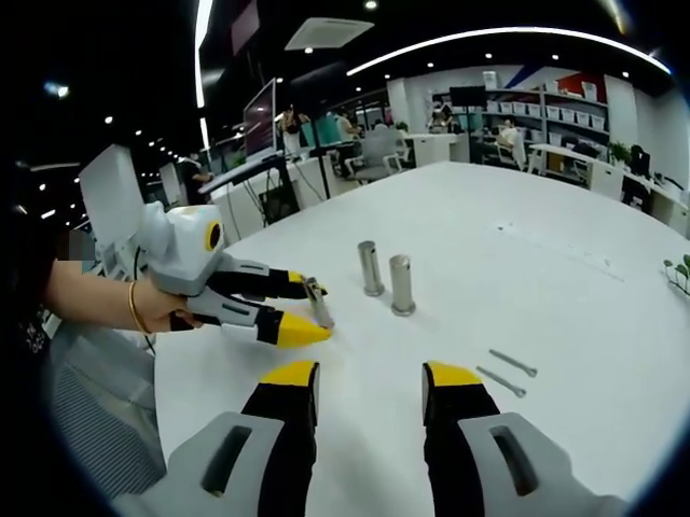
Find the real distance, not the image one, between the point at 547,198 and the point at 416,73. 5.900 m
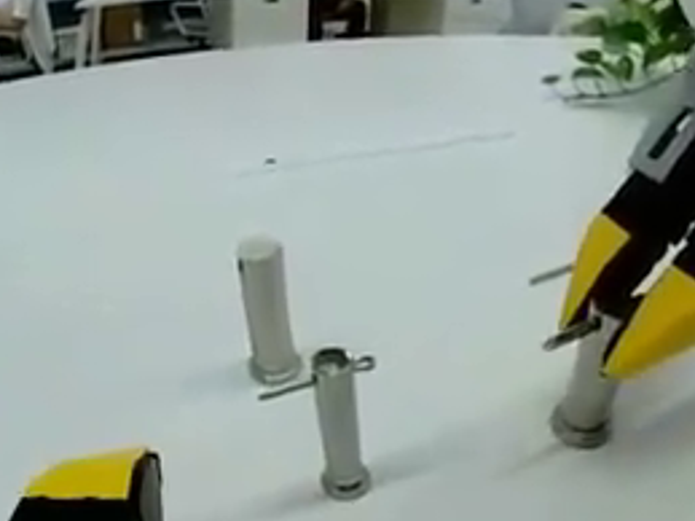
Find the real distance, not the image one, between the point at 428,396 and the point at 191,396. 0.106 m
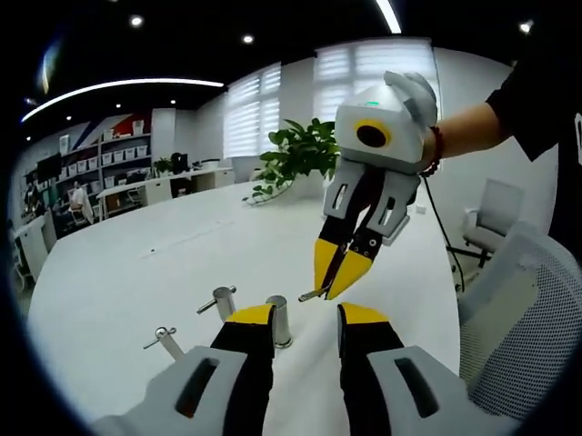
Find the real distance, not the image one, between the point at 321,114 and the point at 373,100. 2.767 m
